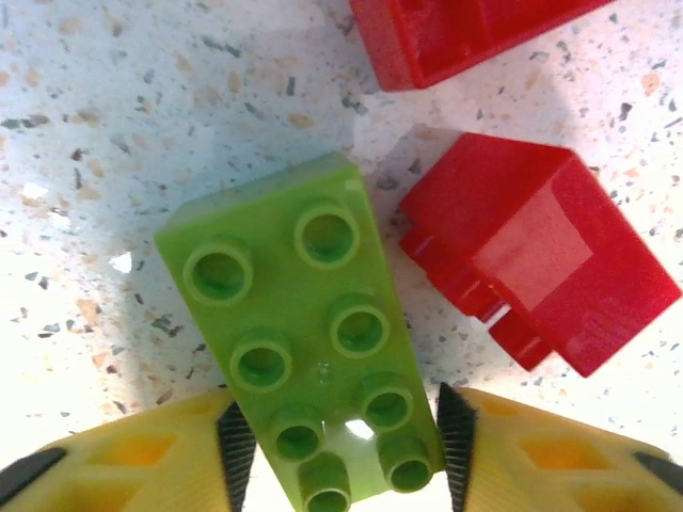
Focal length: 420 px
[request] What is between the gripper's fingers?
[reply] A green toy building brick is between the gripper's fingers.
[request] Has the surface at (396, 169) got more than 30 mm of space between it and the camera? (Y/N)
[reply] Y
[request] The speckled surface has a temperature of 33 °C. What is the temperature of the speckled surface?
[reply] The speckled surface is at 33 °C.
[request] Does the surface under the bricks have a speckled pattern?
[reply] Yes, the surface is speckled.
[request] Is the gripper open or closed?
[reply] Partly open, around a brick
